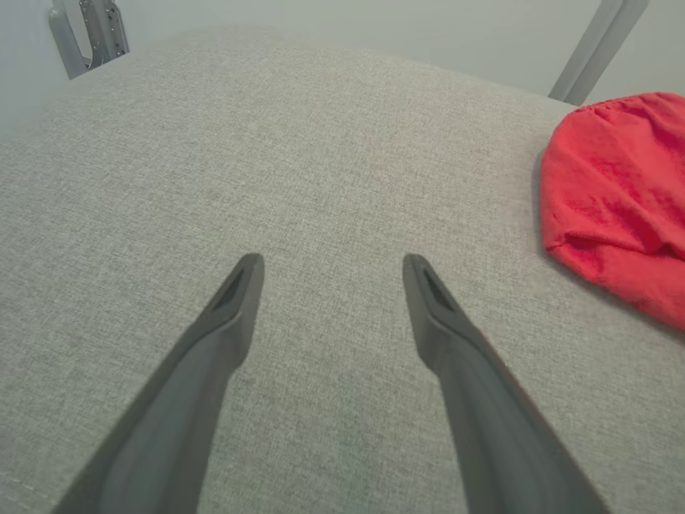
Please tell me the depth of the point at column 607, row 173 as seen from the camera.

Around 209 millimetres

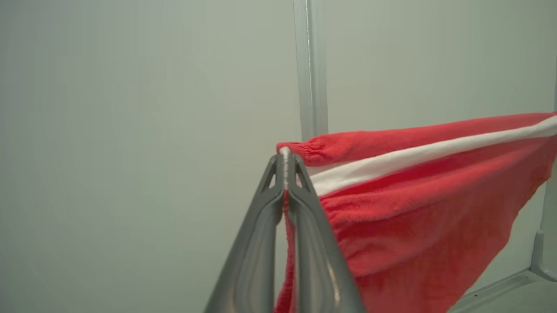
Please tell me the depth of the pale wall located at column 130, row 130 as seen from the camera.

Around 378 millimetres

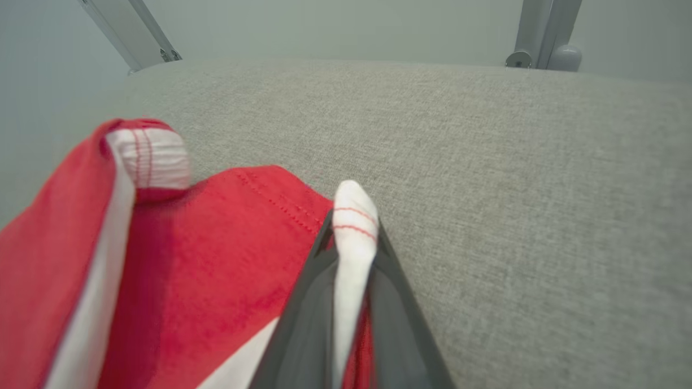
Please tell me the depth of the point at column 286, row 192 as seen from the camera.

Around 123 millimetres

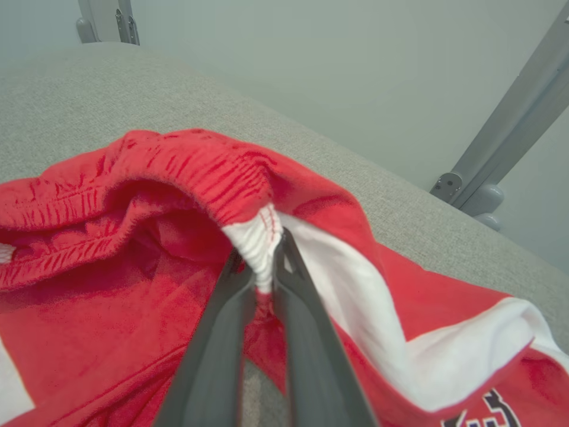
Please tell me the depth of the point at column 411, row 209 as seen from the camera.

Around 228 millimetres

